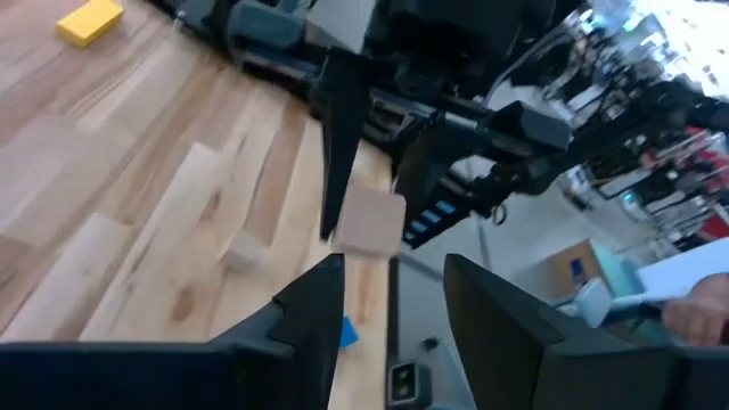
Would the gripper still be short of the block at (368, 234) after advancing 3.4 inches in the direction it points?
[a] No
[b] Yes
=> [a] No
